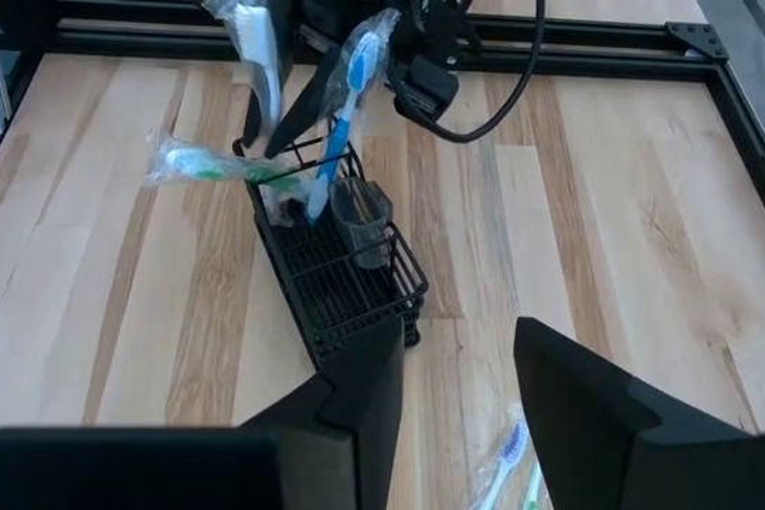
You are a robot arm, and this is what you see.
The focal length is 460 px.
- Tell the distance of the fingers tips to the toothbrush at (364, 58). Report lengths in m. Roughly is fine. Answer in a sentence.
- That's about 0.20 m.
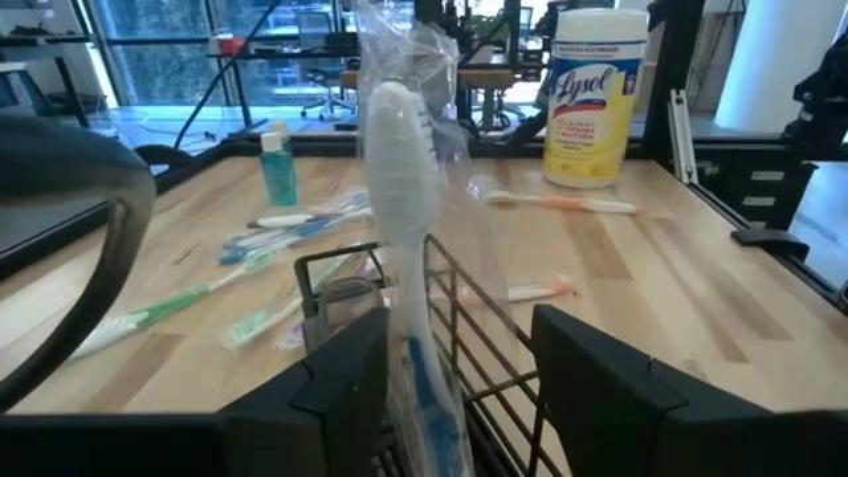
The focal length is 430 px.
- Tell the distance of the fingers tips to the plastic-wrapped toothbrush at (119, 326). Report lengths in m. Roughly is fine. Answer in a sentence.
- That's about 0.32 m.
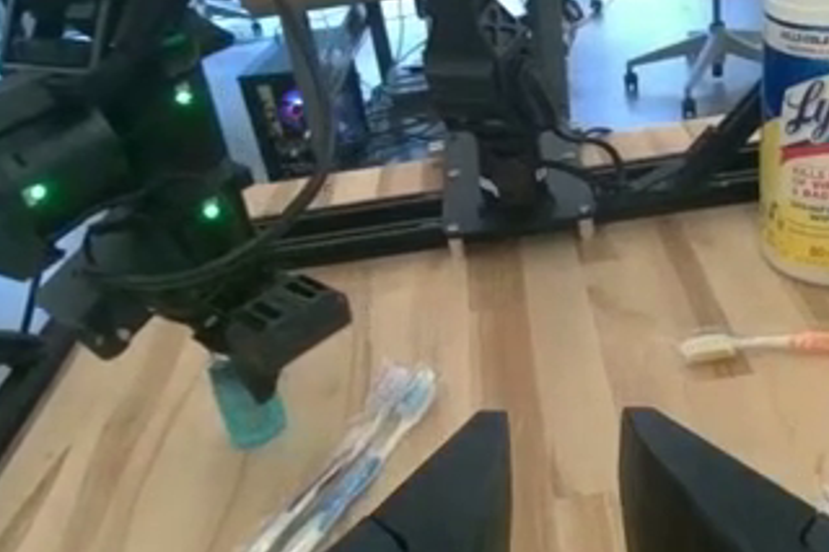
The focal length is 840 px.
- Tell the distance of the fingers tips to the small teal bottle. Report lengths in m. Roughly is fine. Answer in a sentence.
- That's about 0.43 m.
